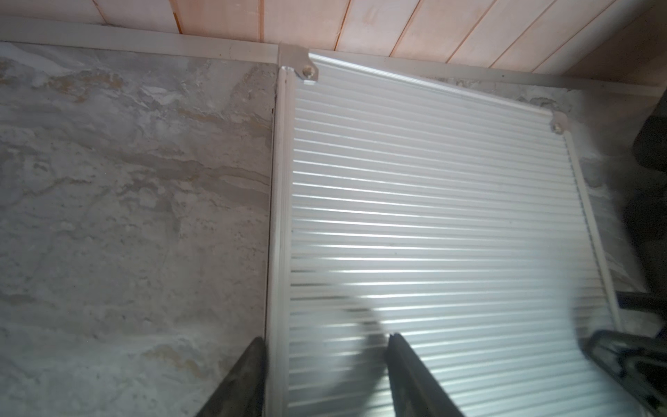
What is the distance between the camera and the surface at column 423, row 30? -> 23.2 cm
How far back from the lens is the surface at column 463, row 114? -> 14.4 cm
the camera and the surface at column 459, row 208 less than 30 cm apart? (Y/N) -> Y
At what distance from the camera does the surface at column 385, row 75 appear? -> 13.6 cm
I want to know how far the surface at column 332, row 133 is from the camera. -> 11.6 cm
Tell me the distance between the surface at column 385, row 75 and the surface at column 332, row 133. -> 5.3 cm
